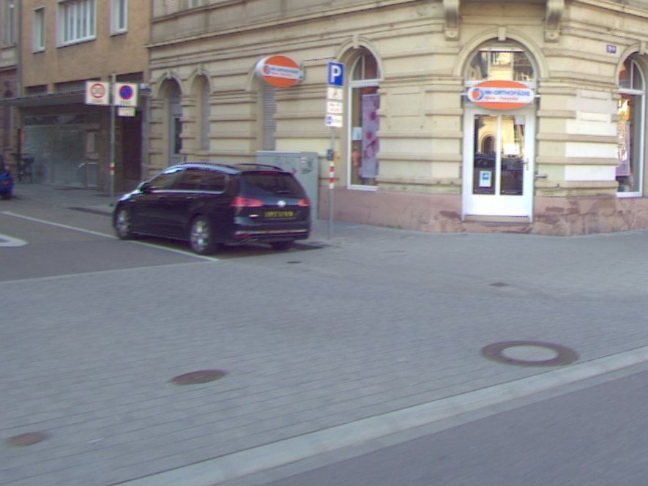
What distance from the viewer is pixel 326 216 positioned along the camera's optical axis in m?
16.5

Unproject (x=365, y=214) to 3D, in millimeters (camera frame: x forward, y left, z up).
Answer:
(15482, -882, 566)

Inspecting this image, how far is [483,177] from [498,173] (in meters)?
2.84

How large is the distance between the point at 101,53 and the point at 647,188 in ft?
60.0

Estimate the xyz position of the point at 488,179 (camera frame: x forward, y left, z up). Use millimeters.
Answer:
(14243, -3276, 1205)

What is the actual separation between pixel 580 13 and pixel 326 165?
6.48 m

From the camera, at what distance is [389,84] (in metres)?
14.9

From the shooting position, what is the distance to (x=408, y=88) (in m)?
14.4

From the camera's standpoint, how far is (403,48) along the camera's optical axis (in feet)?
47.1

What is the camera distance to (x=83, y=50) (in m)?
26.4

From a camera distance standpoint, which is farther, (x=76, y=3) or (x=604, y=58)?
(x=76, y=3)

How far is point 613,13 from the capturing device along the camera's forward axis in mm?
13717

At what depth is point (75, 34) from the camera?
27472mm

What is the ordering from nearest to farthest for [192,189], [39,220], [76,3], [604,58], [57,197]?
[192,189] → [604,58] → [39,220] → [57,197] → [76,3]

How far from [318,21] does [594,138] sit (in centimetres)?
675

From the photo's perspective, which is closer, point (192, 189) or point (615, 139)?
point (192, 189)

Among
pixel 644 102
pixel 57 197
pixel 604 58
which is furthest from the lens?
pixel 57 197

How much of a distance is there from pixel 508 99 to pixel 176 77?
37.2ft

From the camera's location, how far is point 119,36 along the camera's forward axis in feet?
79.6

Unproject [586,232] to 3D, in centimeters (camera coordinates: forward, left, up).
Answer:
(1370, -513, 16)

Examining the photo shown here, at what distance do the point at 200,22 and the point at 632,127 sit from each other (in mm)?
11948

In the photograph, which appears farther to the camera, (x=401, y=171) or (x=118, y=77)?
(x=118, y=77)

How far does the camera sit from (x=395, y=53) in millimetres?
14584
